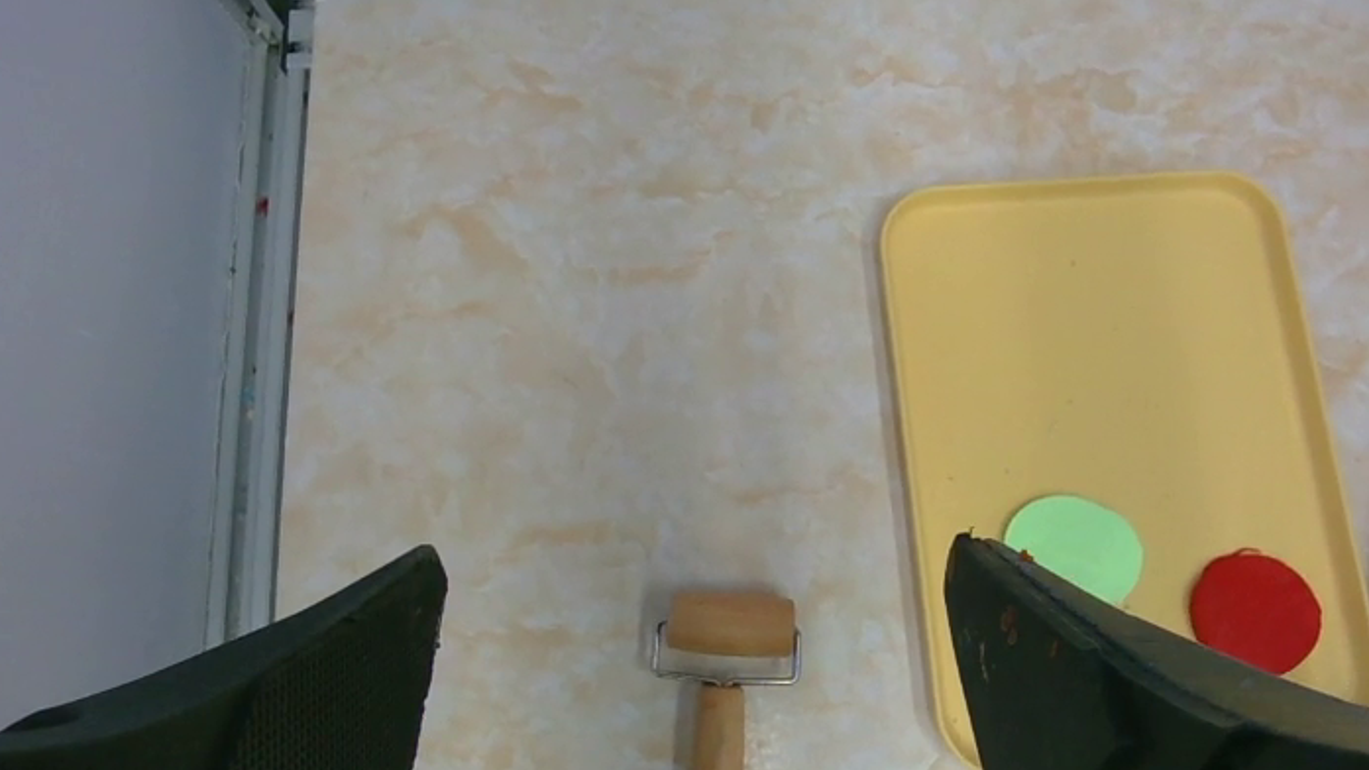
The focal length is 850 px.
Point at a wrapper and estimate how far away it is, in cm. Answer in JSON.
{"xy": [1071, 547], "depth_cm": 42.4}
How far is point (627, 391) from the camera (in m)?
0.449
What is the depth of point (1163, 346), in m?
0.453
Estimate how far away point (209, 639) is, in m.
0.430
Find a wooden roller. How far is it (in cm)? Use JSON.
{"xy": [719, 735], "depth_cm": 39.2}
